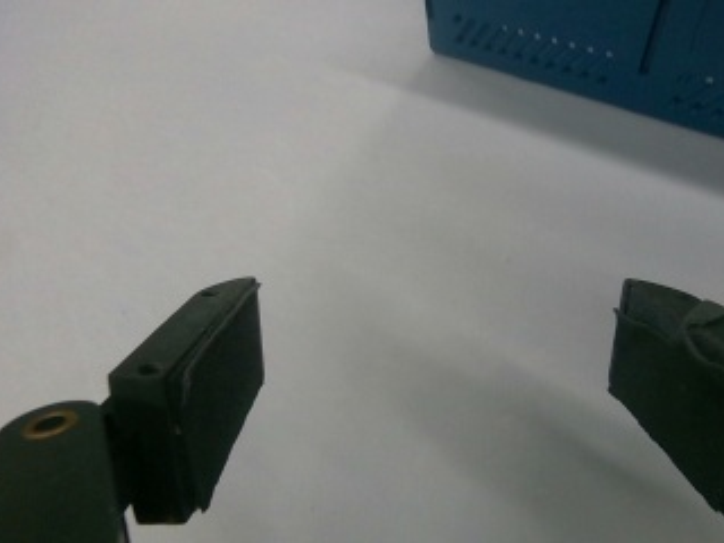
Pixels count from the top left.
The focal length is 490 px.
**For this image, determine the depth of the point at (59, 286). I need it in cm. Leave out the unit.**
18.4

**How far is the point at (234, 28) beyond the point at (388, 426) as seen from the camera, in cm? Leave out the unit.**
11.6

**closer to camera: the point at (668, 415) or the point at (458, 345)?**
point at (668, 415)

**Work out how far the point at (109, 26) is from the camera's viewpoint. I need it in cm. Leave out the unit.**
27.7

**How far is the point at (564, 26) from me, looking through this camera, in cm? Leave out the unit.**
15.8

